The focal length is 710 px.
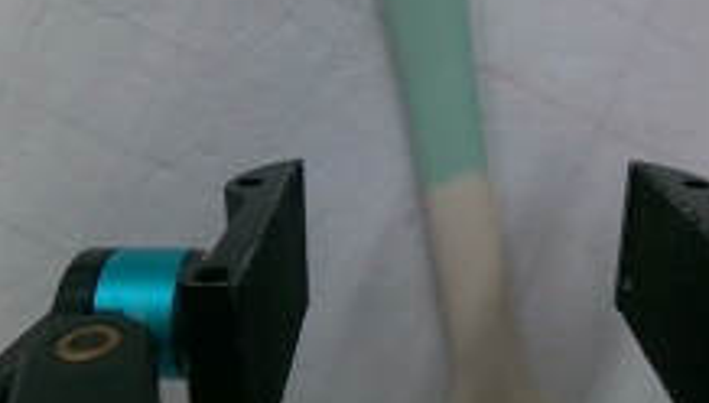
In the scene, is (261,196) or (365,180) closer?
(261,196)

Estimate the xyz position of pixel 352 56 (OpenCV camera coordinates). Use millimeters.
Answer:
(0, -25, 123)

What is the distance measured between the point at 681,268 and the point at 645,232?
0.011 m

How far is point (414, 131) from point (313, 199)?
0.021 meters

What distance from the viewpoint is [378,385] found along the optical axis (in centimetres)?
12.2

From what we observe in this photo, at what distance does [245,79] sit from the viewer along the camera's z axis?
4.84 inches

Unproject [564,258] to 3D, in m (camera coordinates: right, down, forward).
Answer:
(0.037, 0.010, 0.122)

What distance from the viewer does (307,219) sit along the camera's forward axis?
0.403 feet

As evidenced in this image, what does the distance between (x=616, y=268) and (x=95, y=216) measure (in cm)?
9.0

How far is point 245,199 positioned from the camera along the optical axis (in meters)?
0.090

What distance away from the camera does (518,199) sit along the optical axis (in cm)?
12.2

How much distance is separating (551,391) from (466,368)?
1.6cm

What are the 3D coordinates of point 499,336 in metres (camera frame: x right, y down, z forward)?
(0.025, 0.023, 0.121)

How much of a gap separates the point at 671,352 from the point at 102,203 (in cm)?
9.2

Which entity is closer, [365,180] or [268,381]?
[268,381]

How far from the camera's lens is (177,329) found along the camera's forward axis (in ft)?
0.240

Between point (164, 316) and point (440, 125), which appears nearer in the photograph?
point (164, 316)

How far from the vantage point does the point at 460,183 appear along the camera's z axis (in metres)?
0.121

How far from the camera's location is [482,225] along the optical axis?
121 millimetres

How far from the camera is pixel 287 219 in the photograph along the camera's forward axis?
92 millimetres

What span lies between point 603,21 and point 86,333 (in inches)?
3.89
